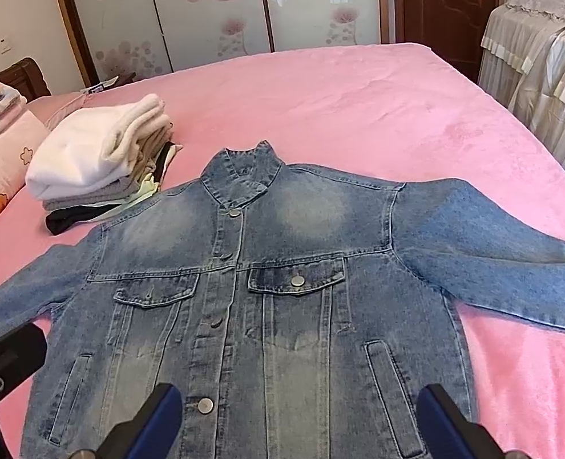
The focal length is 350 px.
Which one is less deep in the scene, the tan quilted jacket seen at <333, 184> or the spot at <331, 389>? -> This photo doesn't show any tan quilted jacket.
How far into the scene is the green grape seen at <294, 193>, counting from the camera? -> I can't spot any green grape.
